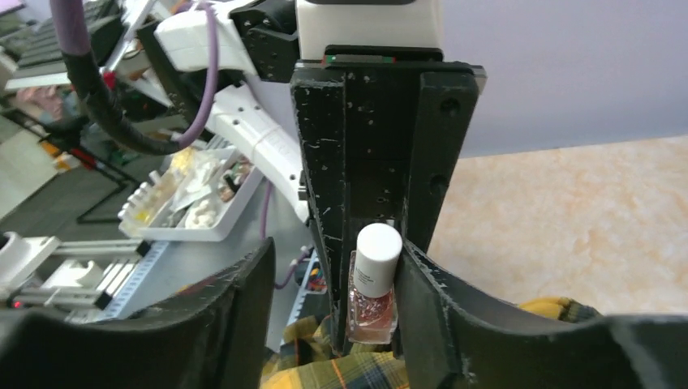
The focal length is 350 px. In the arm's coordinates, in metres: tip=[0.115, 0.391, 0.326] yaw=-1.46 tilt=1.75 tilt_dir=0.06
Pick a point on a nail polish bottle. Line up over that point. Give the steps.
Nail polish bottle: at (371, 312)
Going straight down, the gripper lands at: (337, 250)
Error right in the image ≈ 0.011 m
Error up in the image ≈ -0.022 m
Image right, in the arm's axes = (cos(yaw), sin(yaw)) = (cos(-1.46), sin(-1.46)) = (0.111, -0.994)
Image up, in the arm's axes = (-sin(yaw), cos(yaw)) = (0.994, 0.111)
Move = error right × image right + error up × image up = 0.011 × (0.111, -0.994) + (-0.022) × (0.994, 0.111) = (-0.021, -0.013) m
Target = tip + move = (0.115, 0.391) + (-0.021, -0.013) = (0.094, 0.378) m
Length of the move = √((-0.021)² + (-0.013)²) = 0.025 m
Lined up to begin with (within 0.02 m)? 0.025 ≥ 0.02, so no
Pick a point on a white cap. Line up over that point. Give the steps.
White cap: at (378, 242)
Going straight down, the gripper lands at: (337, 250)
Error right in the image ≈ 0.021 m
Error up in the image ≈ -0.018 m (measured in the arm's xy plane; from this camera angle, the point appears above the landing spot)
Image right, in the arm's axes = (cos(yaw), sin(yaw)) = (cos(-1.46), sin(-1.46)) = (0.111, -0.994)
Image up, in the arm's axes = (-sin(yaw), cos(yaw)) = (0.994, 0.111)
Move = error right × image right + error up × image up = 0.021 × (0.111, -0.994) + (-0.018) × (0.994, 0.111) = (-0.016, -0.023) m
Target = tip + move = (0.115, 0.391) + (-0.016, -0.023) = (0.099, 0.368) m
Length of the move = √((-0.016)² + (-0.023)²) = 0.028 m
Lined up to begin with (within 0.02 m)? 0.028 ≥ 0.02, so no
